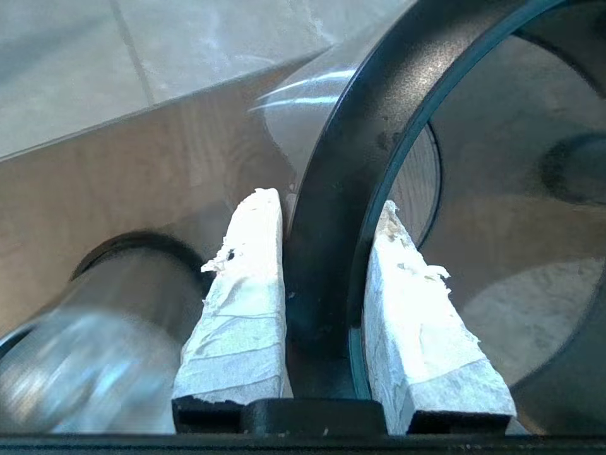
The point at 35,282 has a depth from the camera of 606 millimeters.
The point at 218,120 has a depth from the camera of 649 millimeters.
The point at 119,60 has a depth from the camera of 608 millimeters.
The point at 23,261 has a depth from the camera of 600 millimeters.
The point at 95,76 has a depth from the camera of 602 millimeters.
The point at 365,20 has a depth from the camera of 698 millimeters.
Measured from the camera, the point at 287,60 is 669 millimeters away.
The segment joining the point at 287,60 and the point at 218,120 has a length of 151 millimeters.
